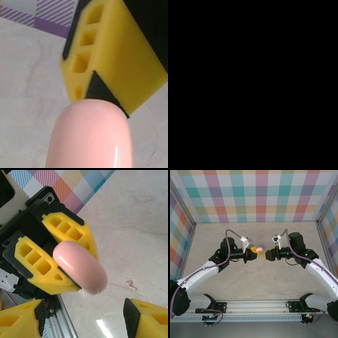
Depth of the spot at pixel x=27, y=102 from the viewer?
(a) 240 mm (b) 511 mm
(b) 511 mm
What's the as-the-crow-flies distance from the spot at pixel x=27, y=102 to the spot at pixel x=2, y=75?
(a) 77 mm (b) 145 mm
(a) 77 mm
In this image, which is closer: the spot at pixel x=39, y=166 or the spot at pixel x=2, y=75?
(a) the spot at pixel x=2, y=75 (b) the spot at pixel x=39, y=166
(b) the spot at pixel x=39, y=166
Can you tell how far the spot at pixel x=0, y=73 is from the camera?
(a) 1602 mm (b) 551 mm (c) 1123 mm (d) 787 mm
(b) 551 mm
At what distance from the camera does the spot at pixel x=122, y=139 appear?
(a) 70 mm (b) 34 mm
(a) 70 mm
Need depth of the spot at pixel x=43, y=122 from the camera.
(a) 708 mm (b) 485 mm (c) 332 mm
(b) 485 mm
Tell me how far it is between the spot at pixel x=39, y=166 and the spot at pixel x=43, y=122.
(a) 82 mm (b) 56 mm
(a) 82 mm
